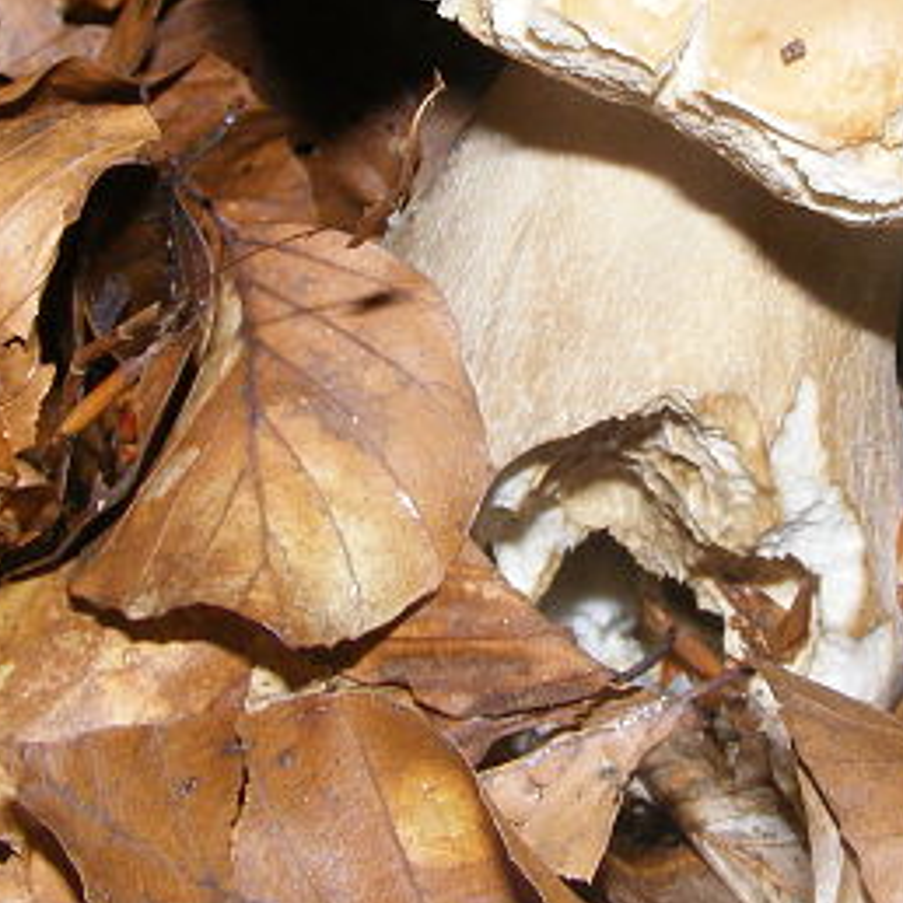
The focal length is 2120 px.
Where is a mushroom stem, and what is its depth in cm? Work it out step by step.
Location: (677, 369)
Opposite edges: (474, 124), (901, 684)
Span in pixels = sqrt((901 - 474)**2 + (684 - 124)**2) = 704 px
Actual span ~ 8.0 cm
Distance from the camera = focal length * actual span / span in pixels = 2120 * 8.0 / 704 = 24.1 cm
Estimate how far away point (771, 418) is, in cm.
23.9
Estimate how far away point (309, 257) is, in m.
0.230
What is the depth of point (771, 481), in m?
0.238
